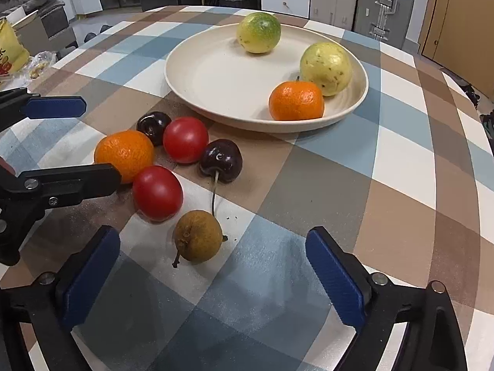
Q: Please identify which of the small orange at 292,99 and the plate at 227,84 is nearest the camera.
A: the small orange
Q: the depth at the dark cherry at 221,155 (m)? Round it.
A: 0.14 metres
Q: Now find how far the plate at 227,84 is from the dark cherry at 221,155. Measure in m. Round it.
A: 0.11 metres
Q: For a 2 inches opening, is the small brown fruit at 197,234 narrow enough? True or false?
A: true
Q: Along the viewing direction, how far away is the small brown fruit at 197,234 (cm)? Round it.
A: 11 centimetres
